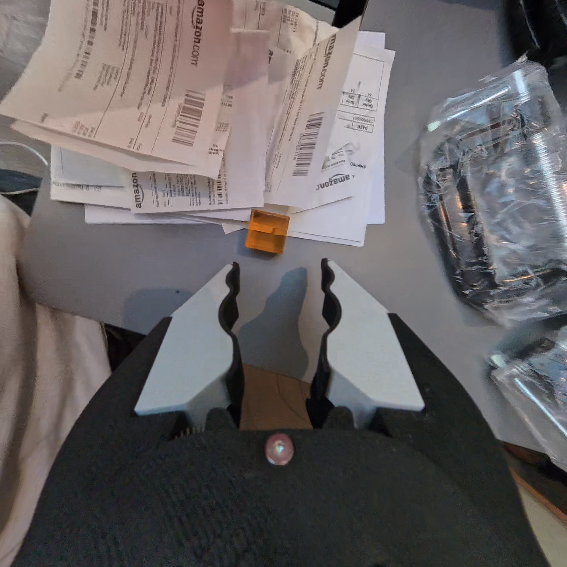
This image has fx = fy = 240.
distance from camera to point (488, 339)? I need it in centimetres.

The depth is 19.0 centimetres.

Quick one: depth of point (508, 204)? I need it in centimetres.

Estimated at 17.5 centimetres.

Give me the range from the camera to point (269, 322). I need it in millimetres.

Close to 179 millimetres.

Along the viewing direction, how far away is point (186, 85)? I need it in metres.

About 0.139 metres.

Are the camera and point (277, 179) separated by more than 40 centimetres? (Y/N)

N

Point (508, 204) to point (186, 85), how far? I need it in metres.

Roughly 0.233 metres.

